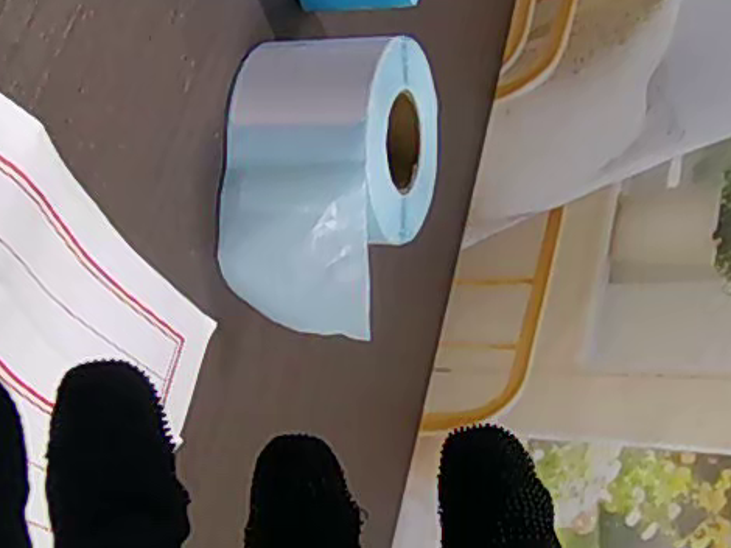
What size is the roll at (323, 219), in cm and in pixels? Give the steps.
Physical span ≈ 12.0 cm
Edge pixels: (312, 331), (343, 39)
Span in the image = √((343 − 312)² + (331 − 39)²) = 294 px
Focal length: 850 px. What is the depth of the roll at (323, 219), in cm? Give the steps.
Distance = focal length × physical span / span in the image = 850 × 12.0 / 294 = 34.7 cm
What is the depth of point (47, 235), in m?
0.258
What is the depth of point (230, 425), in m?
0.382
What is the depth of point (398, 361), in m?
0.565
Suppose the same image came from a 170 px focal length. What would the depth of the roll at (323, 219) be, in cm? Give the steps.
Distance = focal length × physical span / span in the image = 170 × 12.0 / 294 = 6.9 cm
